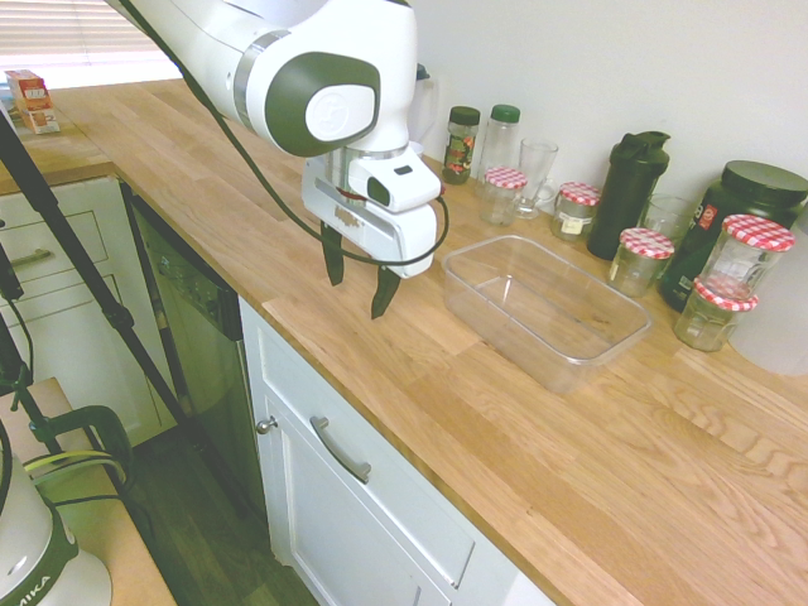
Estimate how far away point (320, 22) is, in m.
0.406
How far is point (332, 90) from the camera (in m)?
0.392
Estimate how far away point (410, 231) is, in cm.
49.9
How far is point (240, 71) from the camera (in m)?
0.405
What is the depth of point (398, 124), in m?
0.486
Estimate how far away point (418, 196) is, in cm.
49.1
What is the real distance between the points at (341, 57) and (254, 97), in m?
0.077
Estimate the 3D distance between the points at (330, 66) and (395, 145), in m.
0.121
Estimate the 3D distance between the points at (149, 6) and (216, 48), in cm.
5.7
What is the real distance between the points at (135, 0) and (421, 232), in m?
0.300
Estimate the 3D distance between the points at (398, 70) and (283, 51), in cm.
10.9
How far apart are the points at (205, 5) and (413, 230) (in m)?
0.262
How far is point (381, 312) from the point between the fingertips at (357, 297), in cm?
4.9
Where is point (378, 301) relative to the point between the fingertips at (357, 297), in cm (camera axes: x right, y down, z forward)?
2.9, 0.5, -5.1
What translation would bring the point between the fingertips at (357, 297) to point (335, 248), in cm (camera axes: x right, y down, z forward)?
-2.7, -6.2, -2.0
